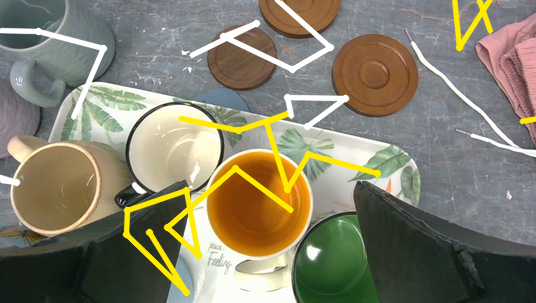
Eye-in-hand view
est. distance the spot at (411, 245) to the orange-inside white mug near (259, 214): 26.4 centimetres
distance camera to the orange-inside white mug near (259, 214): 34.2 centimetres
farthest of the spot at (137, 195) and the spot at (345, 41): the spot at (345, 41)
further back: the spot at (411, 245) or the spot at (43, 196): the spot at (43, 196)
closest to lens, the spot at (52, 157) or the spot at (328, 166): the spot at (52, 157)
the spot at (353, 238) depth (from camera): 33.4 centimetres
